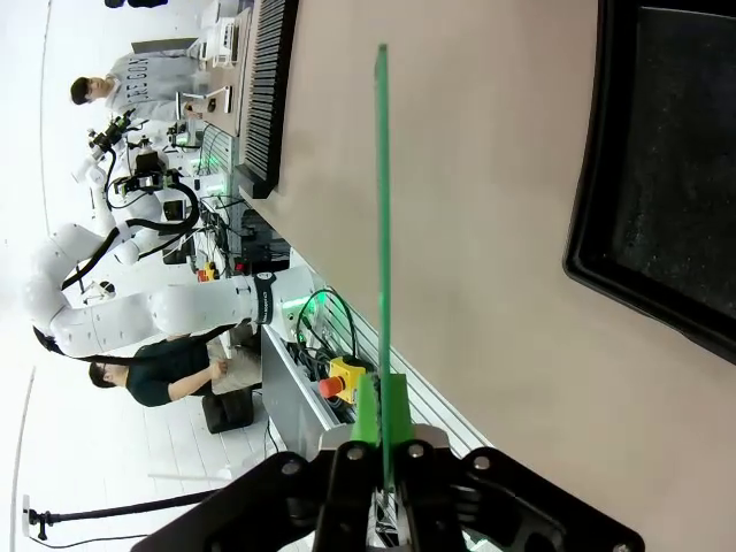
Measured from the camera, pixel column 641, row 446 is 212 mm away.
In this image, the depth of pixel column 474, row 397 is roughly 356 mm.
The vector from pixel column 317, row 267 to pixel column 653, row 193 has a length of 500 mm.
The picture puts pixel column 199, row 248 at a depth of 2709 mm.
